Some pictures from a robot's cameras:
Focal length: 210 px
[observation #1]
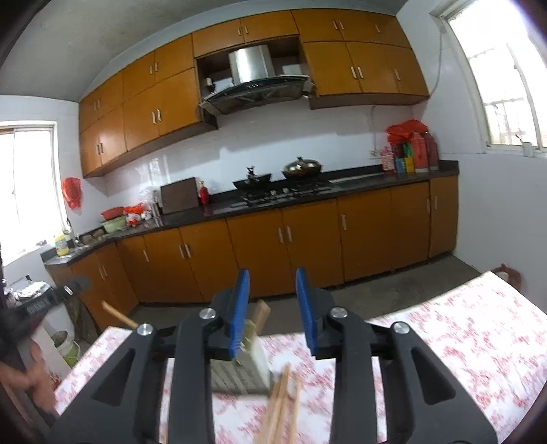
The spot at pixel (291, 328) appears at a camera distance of 1.23m.
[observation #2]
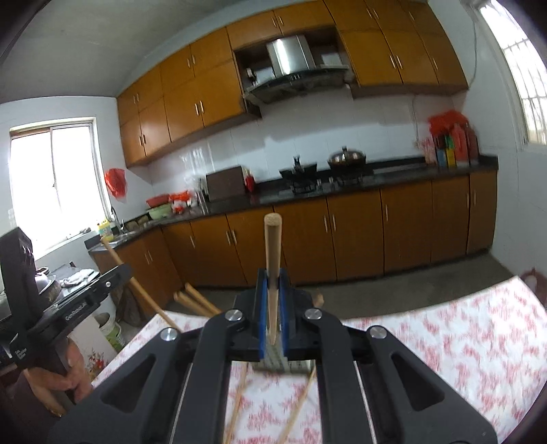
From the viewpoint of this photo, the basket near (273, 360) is 0.34m away.
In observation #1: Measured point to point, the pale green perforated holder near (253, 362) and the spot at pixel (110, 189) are 2.71m apart.
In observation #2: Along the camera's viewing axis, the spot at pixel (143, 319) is 1.45m out.
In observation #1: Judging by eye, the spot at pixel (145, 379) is 0.04m from the camera.
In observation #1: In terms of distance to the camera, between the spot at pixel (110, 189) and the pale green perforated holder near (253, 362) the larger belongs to the spot at pixel (110, 189).
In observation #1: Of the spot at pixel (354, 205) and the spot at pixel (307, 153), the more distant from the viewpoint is the spot at pixel (307, 153).
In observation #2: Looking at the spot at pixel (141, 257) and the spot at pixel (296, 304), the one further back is the spot at pixel (141, 257).
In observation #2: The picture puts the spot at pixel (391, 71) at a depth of 1.10m.
